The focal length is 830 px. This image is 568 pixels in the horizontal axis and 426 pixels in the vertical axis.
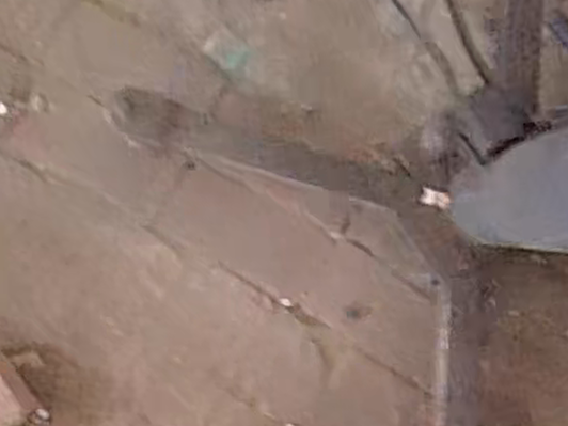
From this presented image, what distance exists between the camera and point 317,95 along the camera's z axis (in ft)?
3.785

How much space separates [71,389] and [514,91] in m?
0.726

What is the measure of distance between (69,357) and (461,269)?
0.557 meters

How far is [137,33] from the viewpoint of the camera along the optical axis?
1178mm

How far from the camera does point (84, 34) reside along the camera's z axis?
117.8 centimetres

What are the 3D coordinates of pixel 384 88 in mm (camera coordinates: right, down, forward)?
(137, -168, 1141)

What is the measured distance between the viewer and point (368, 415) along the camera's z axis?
1.147 meters

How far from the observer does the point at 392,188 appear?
1133 mm

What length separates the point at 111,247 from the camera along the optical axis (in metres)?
1.169

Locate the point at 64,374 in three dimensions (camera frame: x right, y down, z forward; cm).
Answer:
(-30.9, 22.8, 117.2)

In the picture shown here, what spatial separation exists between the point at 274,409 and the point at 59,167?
0.453m

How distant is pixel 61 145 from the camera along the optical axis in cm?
117.8

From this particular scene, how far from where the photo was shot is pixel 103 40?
1.179 m

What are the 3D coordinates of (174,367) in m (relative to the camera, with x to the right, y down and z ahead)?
(-0.155, 0.220, 1.174)

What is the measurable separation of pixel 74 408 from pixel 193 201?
34.0cm

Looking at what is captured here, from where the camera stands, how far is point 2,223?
1.184 metres

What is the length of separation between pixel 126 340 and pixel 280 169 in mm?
324

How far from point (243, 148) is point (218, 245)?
137mm
